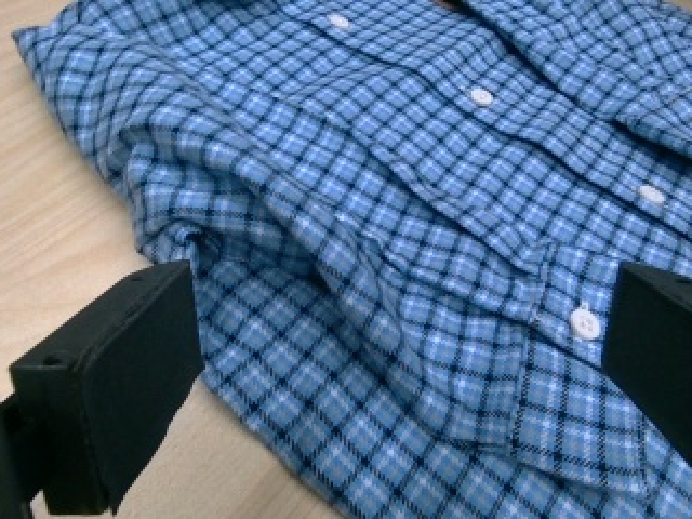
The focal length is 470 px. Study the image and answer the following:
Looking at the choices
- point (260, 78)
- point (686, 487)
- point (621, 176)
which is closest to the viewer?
point (686, 487)

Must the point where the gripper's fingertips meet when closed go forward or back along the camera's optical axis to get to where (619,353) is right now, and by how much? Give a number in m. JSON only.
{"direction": "back", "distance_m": 0.024}

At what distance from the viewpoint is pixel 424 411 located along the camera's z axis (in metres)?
0.13

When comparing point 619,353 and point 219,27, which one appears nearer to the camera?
point 619,353

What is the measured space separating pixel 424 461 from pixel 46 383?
0.10 meters

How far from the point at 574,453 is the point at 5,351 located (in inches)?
6.45

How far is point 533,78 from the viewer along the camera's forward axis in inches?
8.93

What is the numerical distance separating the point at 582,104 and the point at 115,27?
212 millimetres

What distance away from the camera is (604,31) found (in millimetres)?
240

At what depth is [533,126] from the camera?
197mm

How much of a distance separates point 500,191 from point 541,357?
71 millimetres

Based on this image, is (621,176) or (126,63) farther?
(621,176)

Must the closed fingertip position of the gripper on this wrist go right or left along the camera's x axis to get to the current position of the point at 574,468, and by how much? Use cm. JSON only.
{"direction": "right", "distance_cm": 4.7}

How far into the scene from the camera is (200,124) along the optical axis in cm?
13.9

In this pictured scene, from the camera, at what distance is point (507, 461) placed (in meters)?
0.13

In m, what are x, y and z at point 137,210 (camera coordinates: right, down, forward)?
(-0.063, -0.015, 0.144)

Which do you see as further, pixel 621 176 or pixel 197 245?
pixel 621 176

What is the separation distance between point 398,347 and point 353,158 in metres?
0.08

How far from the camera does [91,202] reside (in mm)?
171

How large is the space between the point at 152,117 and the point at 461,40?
0.16m

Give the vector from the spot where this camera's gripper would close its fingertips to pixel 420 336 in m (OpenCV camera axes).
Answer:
(0.009, 0.017, 0.030)

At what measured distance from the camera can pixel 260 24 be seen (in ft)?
0.77

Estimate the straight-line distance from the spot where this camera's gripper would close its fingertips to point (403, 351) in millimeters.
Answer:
24

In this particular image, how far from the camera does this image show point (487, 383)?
0.451 feet

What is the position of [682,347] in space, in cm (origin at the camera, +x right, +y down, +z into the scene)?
(5.4, 1.4, 7.3)

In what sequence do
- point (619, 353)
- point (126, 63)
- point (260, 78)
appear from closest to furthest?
1. point (619, 353)
2. point (126, 63)
3. point (260, 78)

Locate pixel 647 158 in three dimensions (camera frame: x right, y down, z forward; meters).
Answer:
(0.131, -0.043, 0.197)
